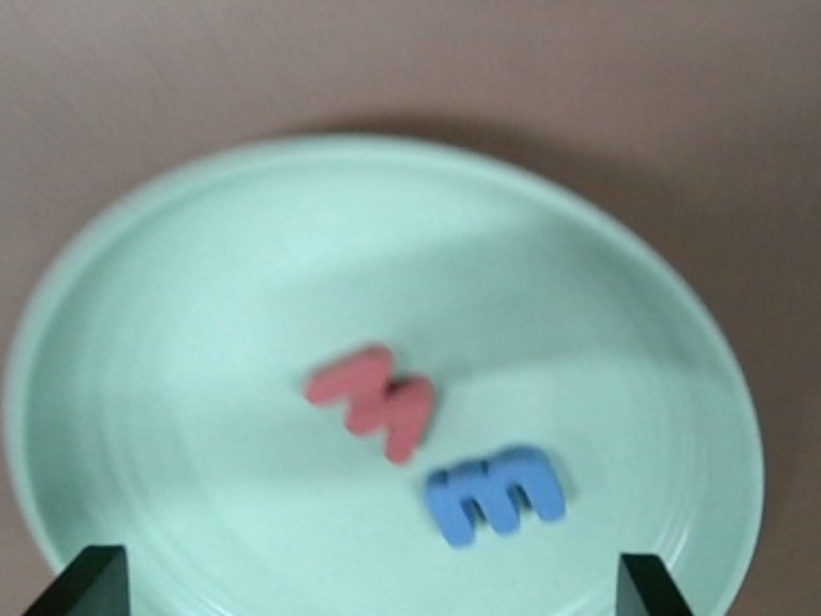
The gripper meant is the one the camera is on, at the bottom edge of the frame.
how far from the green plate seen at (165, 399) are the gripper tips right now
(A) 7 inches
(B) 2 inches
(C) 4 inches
C
